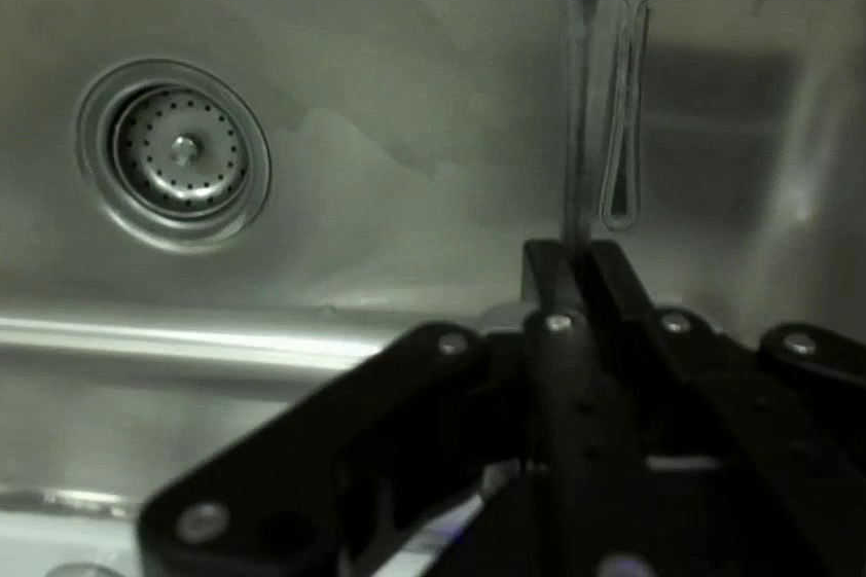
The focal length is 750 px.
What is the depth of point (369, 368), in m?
0.11
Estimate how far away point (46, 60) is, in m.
0.41
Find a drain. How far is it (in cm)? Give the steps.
Pixel: (173, 146)
Edge pixels: (121, 66), (224, 236)
Apparent span = sqrt((224 - 121)**2 + (236 - 66)**2) = 199 px
Actual span ~ 11.0 cm
Distance from the camera = focal length * actual span / apparent span = 750 * 11.0 / 199 = 41.5 cm
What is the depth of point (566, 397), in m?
0.10
